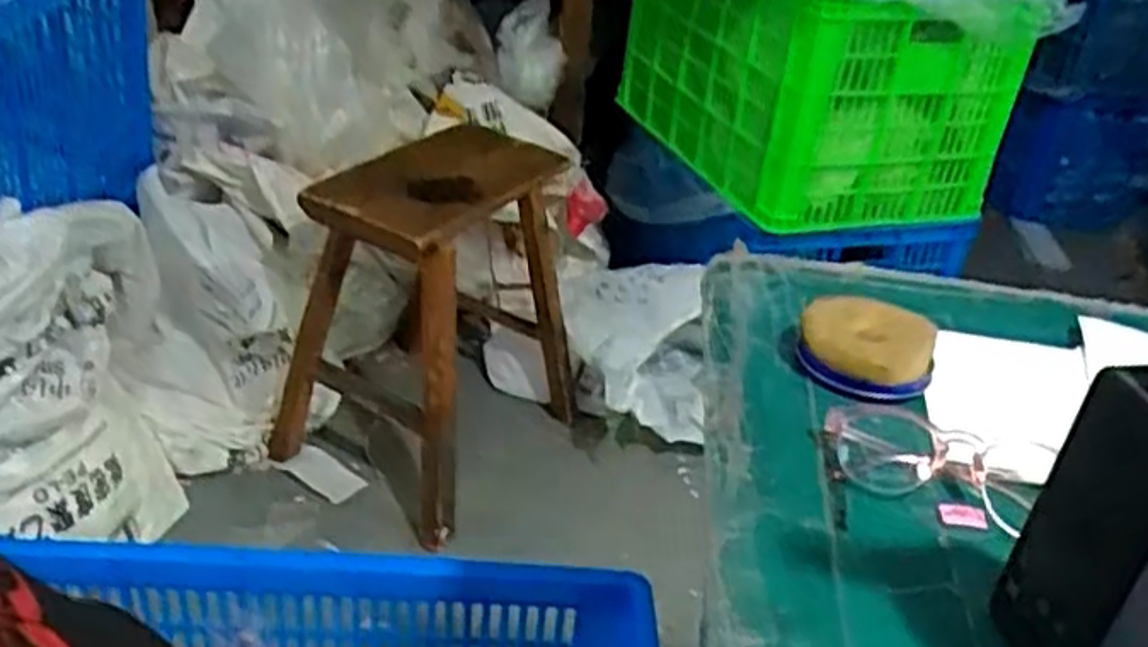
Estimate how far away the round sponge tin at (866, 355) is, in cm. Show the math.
Opposite edges: (796, 349), (934, 349)
Real span ~ 7.7 cm
Span in the image = 934 - 796 = 138 px
Focal length ~ 1010 px
Depth = focal length * real span / span in the image = 1010 * 7.7 / 138 = 56.4 cm
